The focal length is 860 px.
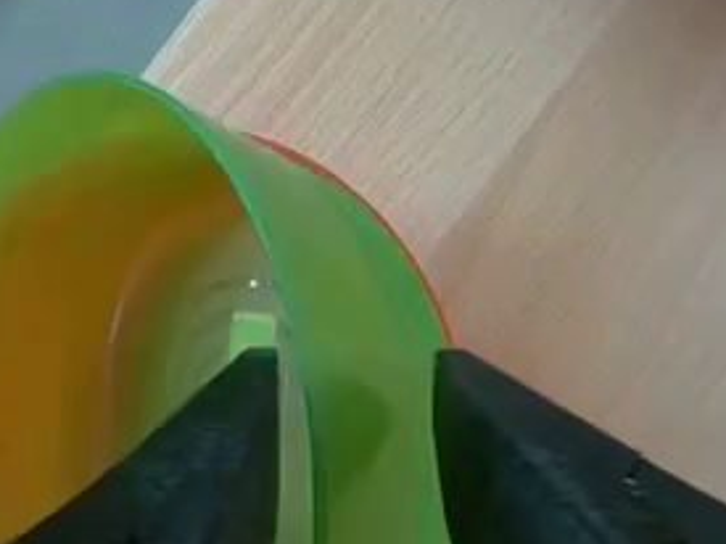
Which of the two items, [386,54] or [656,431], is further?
[386,54]

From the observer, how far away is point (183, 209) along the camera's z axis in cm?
18.2

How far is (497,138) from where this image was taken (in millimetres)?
195

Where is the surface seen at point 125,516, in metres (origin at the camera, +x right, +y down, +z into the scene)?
(-0.018, 0.018, 0.063)

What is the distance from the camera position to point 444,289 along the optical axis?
0.635 ft

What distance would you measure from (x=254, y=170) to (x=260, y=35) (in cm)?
9.8

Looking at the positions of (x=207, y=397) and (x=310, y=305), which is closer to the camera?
(x=207, y=397)

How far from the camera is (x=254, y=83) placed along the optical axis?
0.212 m

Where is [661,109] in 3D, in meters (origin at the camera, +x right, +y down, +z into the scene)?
(0.063, -0.035, 0.187)

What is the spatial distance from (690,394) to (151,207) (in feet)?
0.383

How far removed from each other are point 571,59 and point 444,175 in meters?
0.038

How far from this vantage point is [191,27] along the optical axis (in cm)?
21.8

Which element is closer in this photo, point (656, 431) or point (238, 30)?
point (656, 431)

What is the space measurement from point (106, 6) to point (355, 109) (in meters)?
1.332

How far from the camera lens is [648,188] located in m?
0.186

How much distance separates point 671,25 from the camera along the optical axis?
18.9 cm

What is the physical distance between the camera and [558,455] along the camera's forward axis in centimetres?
7.8

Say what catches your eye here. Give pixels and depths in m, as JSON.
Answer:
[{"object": "green bowl", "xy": [88, 281], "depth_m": 0.186}]
